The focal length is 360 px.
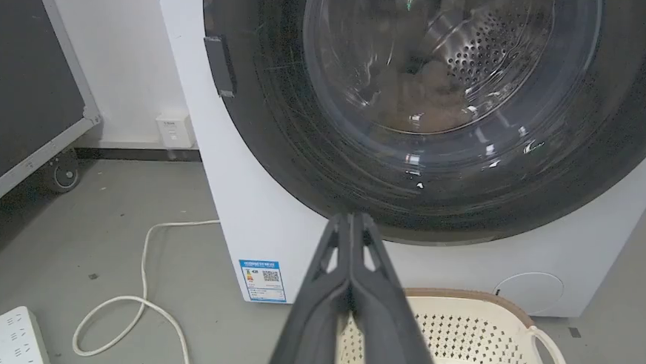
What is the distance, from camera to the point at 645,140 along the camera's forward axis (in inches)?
13.54

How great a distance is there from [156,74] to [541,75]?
992 millimetres

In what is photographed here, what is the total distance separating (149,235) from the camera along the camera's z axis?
0.915 meters

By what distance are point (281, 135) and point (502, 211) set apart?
28.3cm

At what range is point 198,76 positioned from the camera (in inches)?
17.35

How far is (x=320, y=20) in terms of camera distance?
0.409 m

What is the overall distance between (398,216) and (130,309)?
58.6cm

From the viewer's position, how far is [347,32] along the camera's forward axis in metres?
0.421

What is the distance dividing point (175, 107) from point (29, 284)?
1.881ft

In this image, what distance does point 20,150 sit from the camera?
35.76 inches

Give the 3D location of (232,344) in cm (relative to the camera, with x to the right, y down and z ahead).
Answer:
(-16.0, 28.8, 64.0)

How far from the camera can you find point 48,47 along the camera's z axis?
3.209ft

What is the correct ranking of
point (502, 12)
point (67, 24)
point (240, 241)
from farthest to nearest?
point (67, 24) > point (240, 241) > point (502, 12)

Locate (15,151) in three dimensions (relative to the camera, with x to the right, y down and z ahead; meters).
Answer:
(-0.723, -0.071, 0.898)

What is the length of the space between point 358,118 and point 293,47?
120 mm

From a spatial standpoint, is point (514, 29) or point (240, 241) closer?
point (514, 29)

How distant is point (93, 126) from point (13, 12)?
0.346m

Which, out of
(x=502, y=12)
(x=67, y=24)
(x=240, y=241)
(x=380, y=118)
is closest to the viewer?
(x=502, y=12)

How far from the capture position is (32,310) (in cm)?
75.1

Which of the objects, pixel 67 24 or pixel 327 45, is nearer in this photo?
pixel 327 45

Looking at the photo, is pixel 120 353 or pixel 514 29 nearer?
pixel 514 29

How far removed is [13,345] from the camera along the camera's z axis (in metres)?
0.650

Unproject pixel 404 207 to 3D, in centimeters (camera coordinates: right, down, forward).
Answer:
(10.4, 3.4, 45.2)
